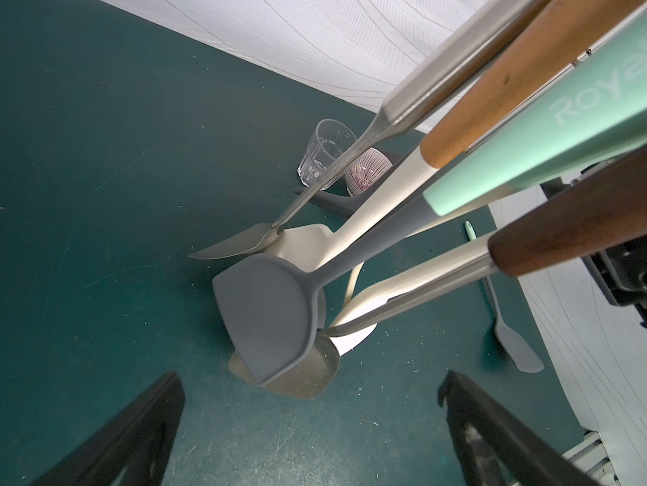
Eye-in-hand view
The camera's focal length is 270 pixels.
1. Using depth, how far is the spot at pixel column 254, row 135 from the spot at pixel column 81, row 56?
0.249 m
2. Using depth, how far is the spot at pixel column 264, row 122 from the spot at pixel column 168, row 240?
0.265 m
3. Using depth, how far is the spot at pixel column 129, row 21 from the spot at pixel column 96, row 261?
0.380 m
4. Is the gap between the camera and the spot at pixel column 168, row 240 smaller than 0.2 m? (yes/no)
No
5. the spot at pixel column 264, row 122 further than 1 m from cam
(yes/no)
No
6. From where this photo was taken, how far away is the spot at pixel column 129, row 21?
0.413 m
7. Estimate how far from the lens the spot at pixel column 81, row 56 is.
0.355 m
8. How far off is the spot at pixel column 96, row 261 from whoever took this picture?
0.284 m
